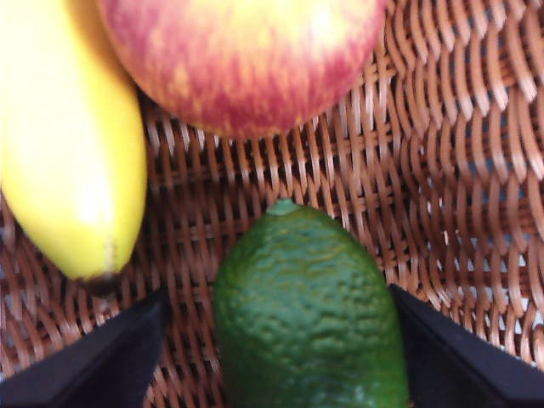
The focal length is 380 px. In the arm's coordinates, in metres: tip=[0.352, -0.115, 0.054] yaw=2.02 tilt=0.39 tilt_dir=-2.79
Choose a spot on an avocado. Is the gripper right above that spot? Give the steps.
Avocado: at (306, 315)
Where the gripper would land: (281, 297)
Gap right in the picture ≈ 0.004 m
Gap up in the picture ≈ 0.002 m
Picture right, in the arm's axes = (cos(yaw), sin(yaw)) = (cos(2.02), sin(2.02)) = (-0.434, 0.901)
Picture up, in the arm's axes = (-sin(yaw), cos(yaw)) = (-0.901, -0.434)
Move = gap right · picture right + gap up · picture up = 0.004 · (-0.434, 0.901) + 0.002 · (-0.901, -0.434) = (-0.004, 0.003) m
Target = tip + move = (0.352, -0.115) + (-0.004, 0.003) = (0.348, -0.112) m
Length of the move = √((-0.004)² + 0.003²) = 0.005 m
Lined up (within 0.02 m)? 0.005 < 0.02, so yes
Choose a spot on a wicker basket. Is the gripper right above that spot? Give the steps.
Wicker basket: at (476, 170)
Where the gripper would land: (281, 297)
Gap right in the picture ≈ 0.060 m
Gap up in the picture ≈ 0.040 m
Picture right, in the arm's axes = (cos(yaw), sin(yaw)) = (cos(2.02), sin(2.02)) = (-0.434, 0.901)
Picture up, in the arm's axes = (-sin(yaw), cos(yaw)) = (-0.901, -0.434)
Move = gap right · picture right + gap up · picture up = 0.060 · (-0.434, 0.901) + 0.040 · (-0.901, -0.434) = (-0.062, 0.037) m
Target = tip + move = (0.352, -0.115) + (-0.062, 0.037) = (0.290, -0.078) m
Length of the move = √((-0.062)² + 0.037²) = 0.072 m
Lined up (within 0.02 m)? 0.072 ≥ 0.02, so no
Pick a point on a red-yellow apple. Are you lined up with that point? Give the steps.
Red-yellow apple: at (247, 59)
Where the gripper would land: (281, 297)
Gap right in the picture ≈ -0.008 m
Gap up in the picture ≈ 0.059 m
Picture right, in the arm's axes = (cos(yaw), sin(yaw)) = (cos(2.02), sin(2.02)) = (-0.434, 0.901)
Picture up, in the arm's axes = (-sin(yaw), cos(yaw)) = (-0.901, -0.434)
Move = gap right · picture right + gap up · picture up = -0.008 · (-0.434, 0.901) + 0.059 · (-0.901, -0.434) = (-0.050, -0.033) m
Target = tip + move = (0.352, -0.115) + (-0.050, -0.033) = (0.302, -0.148) m
Length of the move = √((-0.050)² + (-0.033)²) = 0.060 m
Lined up (within 0.02 m)? 0.060 ≥ 0.02, so no
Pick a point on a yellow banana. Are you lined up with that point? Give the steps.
Yellow banana: at (69, 153)
Where the gripper would land: (281, 297)
Gap right in the picture ≈ -0.055 m
Gap up in the picture ≈ 0.043 m
Picture right, in the arm's axes = (cos(yaw), sin(yaw)) = (cos(2.02), sin(2.02)) = (-0.434, 0.901)
Picture up, in the arm's axes = (-sin(yaw), cos(yaw)) = (-0.901, -0.434)
Move = gap right · picture right + gap up · picture up = -0.055 · (-0.434, 0.901) + 0.043 · (-0.901, -0.434) = (-0.015, -0.068) m
Target = tip + move = (0.352, -0.115) + (-0.015, -0.068) = (0.337, -0.183) m
Length of the move = √((-0.015)² + (-0.068)²) = 0.070 m
Lined up (within 0.02 m)? 0.070 ≥ 0.02, so no
